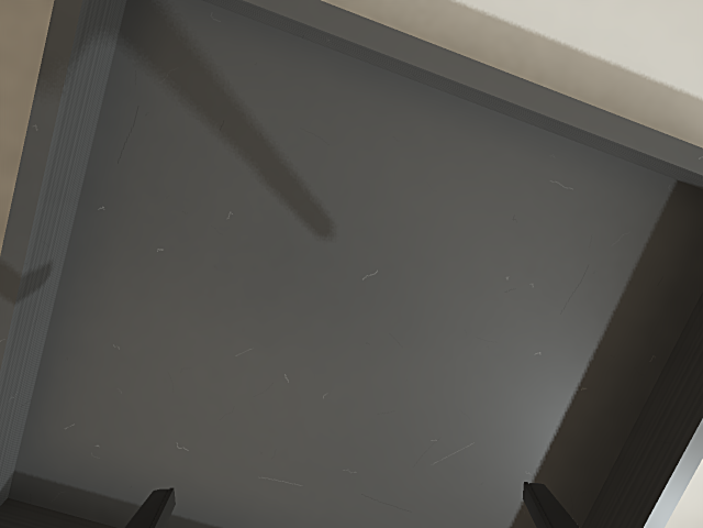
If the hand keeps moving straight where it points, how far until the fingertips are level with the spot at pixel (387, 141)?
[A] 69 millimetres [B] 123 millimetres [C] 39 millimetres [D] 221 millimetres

A

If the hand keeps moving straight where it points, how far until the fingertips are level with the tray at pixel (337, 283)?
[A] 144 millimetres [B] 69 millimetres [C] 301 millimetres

B

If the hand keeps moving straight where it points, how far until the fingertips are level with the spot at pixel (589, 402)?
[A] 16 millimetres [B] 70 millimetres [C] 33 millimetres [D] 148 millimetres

B

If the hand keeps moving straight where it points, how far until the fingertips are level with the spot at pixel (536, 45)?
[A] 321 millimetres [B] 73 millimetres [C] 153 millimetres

B

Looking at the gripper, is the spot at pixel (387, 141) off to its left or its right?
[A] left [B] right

B

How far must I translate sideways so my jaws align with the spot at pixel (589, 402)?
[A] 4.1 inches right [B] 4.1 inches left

A

